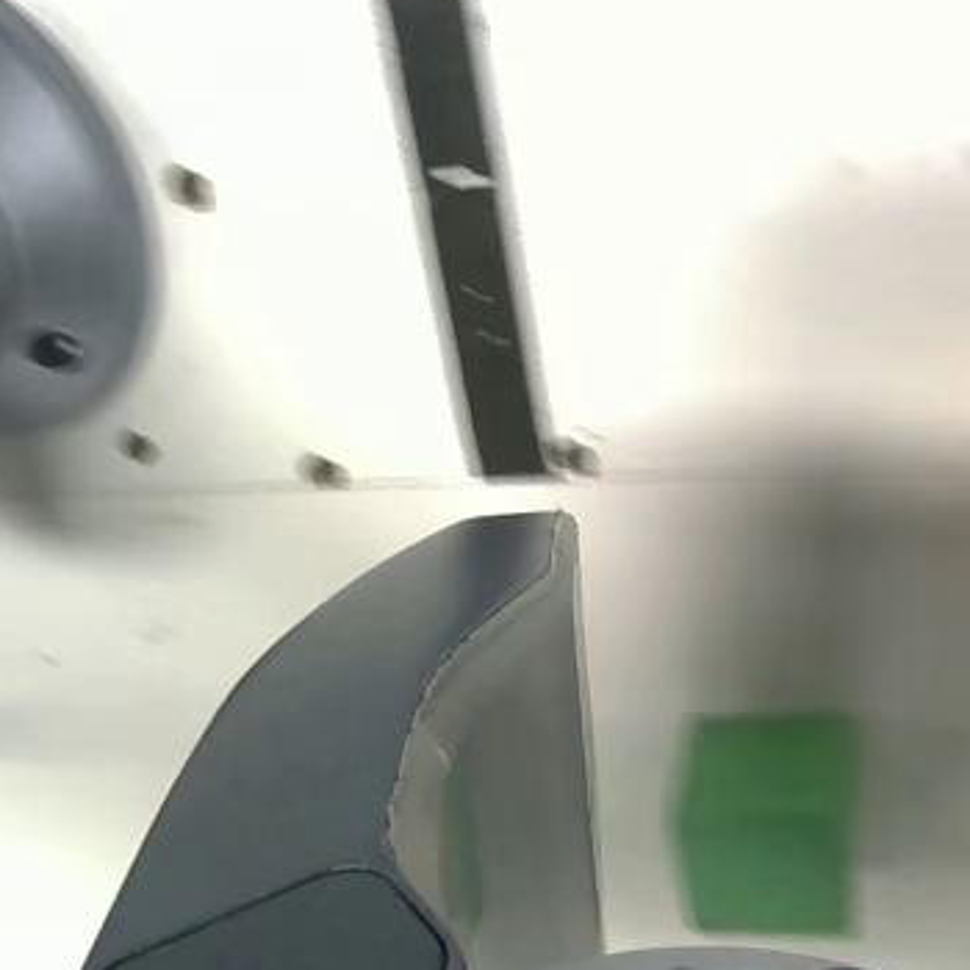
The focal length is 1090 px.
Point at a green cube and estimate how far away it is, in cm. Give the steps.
Pixel: (769, 821)
Edge pixels: (672, 824), (852, 824)
Apparent size = 852 − 672 = 180 px
Physical size ≈ 4.0 cm
Depth = focal length × physical size / apparent size = 1090 × 4.0 / 180 = 24.2 cm
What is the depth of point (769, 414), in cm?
23.6
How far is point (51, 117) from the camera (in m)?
0.224
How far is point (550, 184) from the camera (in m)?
0.220
